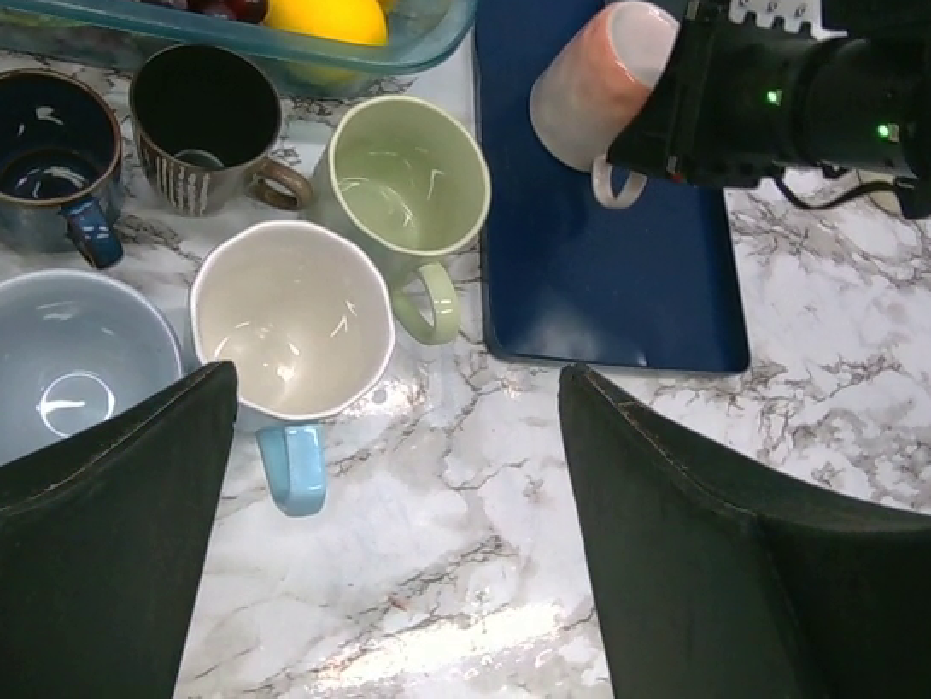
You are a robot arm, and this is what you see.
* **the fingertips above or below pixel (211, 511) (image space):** Above
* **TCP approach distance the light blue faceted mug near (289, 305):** 124 millimetres
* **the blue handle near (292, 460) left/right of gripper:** Left
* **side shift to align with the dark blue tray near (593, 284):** 125 millimetres right
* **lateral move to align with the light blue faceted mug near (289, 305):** 59 millimetres left
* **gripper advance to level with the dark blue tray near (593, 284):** 226 millimetres
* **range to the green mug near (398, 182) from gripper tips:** 271 millimetres
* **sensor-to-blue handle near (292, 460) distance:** 262 millimetres
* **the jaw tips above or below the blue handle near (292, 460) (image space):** Above
